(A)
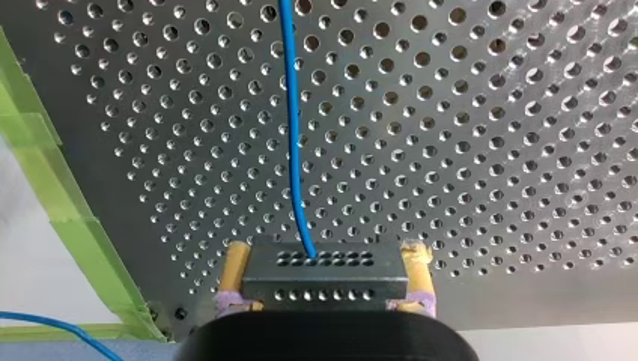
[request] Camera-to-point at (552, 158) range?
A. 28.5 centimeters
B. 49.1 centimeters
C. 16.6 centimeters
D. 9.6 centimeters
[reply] A
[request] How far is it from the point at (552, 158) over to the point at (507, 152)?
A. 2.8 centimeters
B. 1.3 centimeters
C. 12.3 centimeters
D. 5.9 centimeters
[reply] A
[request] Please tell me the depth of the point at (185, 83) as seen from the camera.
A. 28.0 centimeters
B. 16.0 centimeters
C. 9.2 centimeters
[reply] A
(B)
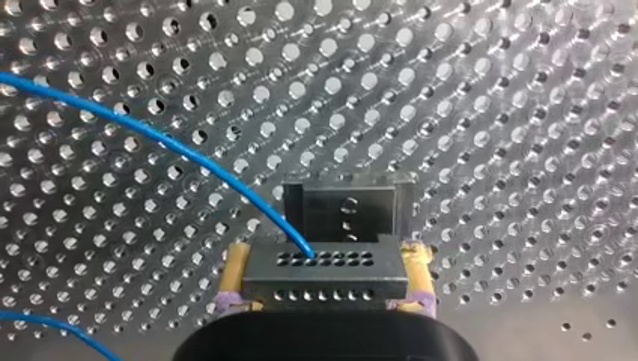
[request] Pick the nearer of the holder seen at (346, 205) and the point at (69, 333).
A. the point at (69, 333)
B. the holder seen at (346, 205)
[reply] B
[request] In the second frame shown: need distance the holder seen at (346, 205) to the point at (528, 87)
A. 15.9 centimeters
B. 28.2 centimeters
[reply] A
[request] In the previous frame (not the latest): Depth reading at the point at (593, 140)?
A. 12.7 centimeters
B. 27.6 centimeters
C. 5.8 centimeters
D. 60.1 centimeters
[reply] B
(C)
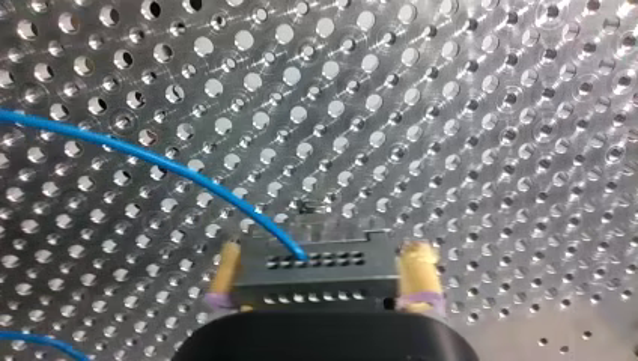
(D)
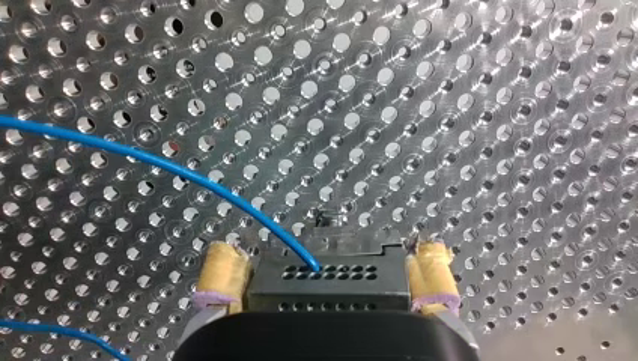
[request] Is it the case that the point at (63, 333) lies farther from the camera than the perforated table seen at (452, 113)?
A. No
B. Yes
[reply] B
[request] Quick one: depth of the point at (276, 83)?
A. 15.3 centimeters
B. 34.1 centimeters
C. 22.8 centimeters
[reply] C
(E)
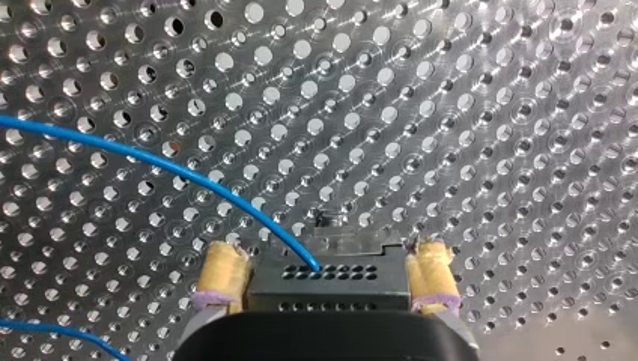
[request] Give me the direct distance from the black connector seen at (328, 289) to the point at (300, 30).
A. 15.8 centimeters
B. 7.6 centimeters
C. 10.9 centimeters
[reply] A
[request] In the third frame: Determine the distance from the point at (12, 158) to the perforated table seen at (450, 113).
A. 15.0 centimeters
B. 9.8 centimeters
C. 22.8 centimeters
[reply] C
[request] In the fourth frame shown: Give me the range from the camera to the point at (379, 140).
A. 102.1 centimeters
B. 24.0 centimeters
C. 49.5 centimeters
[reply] B
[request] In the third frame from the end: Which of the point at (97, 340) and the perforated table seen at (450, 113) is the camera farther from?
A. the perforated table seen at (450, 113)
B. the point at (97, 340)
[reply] B
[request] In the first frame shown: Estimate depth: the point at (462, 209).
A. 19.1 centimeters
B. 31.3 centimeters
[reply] B
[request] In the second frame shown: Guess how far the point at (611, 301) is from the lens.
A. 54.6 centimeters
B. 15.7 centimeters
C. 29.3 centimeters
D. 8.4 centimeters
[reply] C
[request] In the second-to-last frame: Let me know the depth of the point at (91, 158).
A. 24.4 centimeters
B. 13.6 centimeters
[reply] A
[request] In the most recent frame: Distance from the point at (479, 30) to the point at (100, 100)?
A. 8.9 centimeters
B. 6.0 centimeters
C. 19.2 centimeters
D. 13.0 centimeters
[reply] C
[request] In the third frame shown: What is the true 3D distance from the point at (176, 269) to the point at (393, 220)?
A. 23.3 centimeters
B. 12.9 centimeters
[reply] B
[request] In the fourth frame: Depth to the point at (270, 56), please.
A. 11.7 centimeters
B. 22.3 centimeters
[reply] B
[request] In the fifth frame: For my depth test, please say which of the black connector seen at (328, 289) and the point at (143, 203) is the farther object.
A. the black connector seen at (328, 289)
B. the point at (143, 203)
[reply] B
